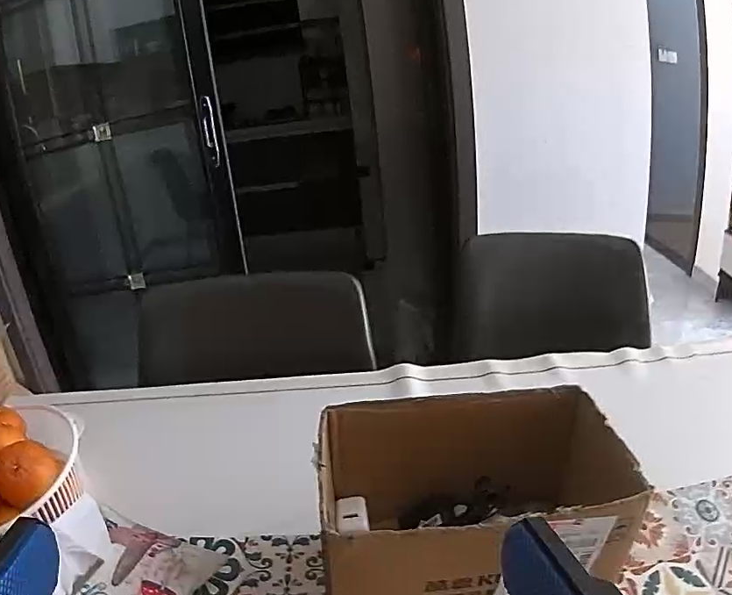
Input: camera distance: the surface at 614,252 less than the surface at 616,407? True or false?
Output: false
Input: camera distance: the surface at 456,589 less than the surface at 671,437? True or false?
Output: true
Input: camera distance: the surface at 229,216 less than the surface at 719,477? True or false?
Output: false
Input: Determine whether the surface at 294,190 is positioned at a distance of less than 760 millimetres from the camera. True or false?
Output: false
Input: Between the surface at 671,437 and the surface at 294,190, how far is it, in millimetres?
Output: Just about 1506 millimetres.
Input: What is the distance between the surface at 719,477 and the surface at 614,252, measured point to point, in millimetres?
Output: It's about 511 millimetres.
